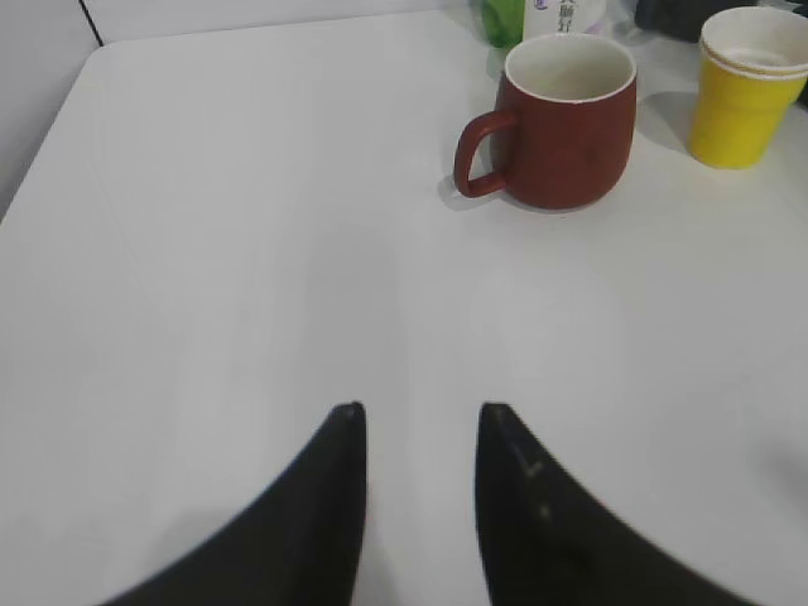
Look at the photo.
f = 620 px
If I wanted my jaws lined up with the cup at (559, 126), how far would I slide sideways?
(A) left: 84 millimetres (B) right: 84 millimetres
B
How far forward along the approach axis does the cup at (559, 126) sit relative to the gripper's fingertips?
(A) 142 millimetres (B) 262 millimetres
B
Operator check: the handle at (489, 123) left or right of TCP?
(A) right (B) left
A
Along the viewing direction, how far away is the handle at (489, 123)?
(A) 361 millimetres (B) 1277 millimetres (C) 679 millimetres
A
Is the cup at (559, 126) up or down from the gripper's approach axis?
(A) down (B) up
B
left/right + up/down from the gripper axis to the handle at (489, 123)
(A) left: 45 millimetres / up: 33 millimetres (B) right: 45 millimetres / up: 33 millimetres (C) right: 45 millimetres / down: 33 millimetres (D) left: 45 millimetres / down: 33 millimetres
B
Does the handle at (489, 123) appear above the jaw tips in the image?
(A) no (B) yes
B
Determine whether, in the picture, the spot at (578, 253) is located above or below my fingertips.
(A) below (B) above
B
